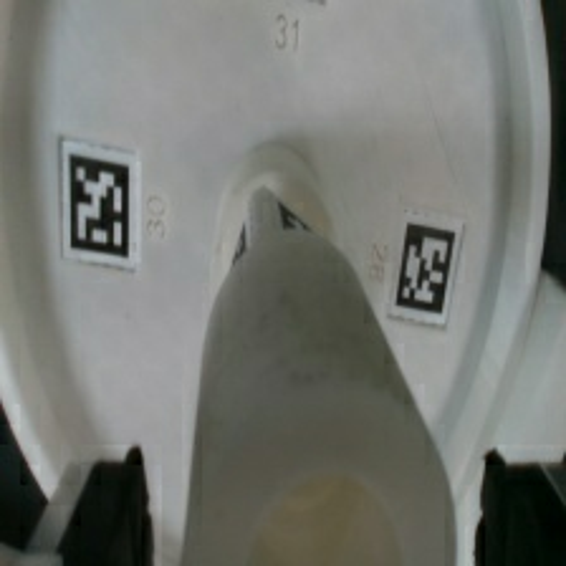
How far does the camera sit from the spot at <82, 188>? Reply in plain English.
Roughly 14.2 centimeters from the viewpoint.
What's the spatial distance between the spot at <87, 140> and the spot at <339, 51>? Reply in plain English.
About 9.0 centimeters, straight-line.
Where along the depth axis is the post near <304, 355>, counting from the camera? Reply in plain English.
Somewhere near 5.8 centimeters.
which is deeper the disc near <152, 102> or the spot at <400, 539>
Reply in plain English.
The farther one is the disc near <152, 102>.
Find the depth of the spot at <339, 51>. Reply in plain English.
It's 14.1 centimeters away.
